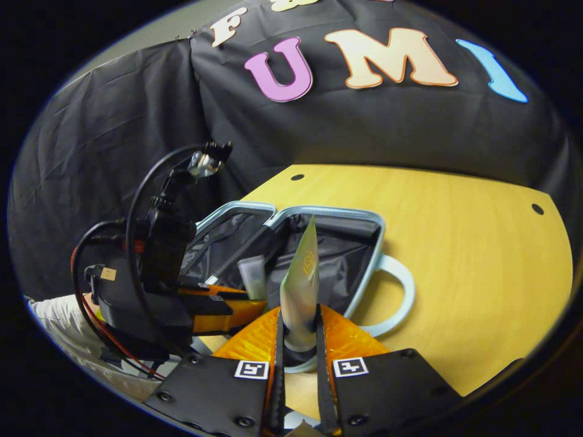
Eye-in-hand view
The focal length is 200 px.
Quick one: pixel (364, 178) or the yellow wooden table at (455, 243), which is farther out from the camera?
pixel (364, 178)
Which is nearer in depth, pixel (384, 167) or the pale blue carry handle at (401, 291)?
pale blue carry handle at (401, 291)
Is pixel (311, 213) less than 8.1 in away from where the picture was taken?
No.
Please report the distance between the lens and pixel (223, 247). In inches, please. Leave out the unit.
19.4
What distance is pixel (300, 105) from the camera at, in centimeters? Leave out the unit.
59.7
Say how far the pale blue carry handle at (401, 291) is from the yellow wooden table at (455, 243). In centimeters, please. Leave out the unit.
17.3
